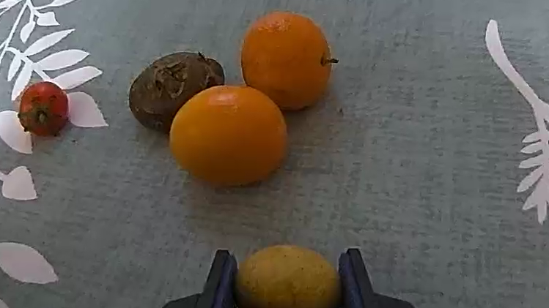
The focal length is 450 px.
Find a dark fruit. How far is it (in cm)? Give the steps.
Location: (171, 80)
Edge pixels: (136, 117), (206, 56)
Span in pixels = sqrt((206 - 136)**2 + (117 - 56)**2) = 93 px
Actual span ~ 4.0 cm
Depth = focal length * actual span / span in pixels = 450 * 4.0 / 93 = 19.4 cm
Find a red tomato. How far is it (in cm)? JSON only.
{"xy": [41, 103], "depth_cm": 19.0}
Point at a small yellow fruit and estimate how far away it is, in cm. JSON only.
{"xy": [285, 287], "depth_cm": 10.5}
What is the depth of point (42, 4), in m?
0.30
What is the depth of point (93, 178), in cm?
17.9
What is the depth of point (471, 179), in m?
0.15
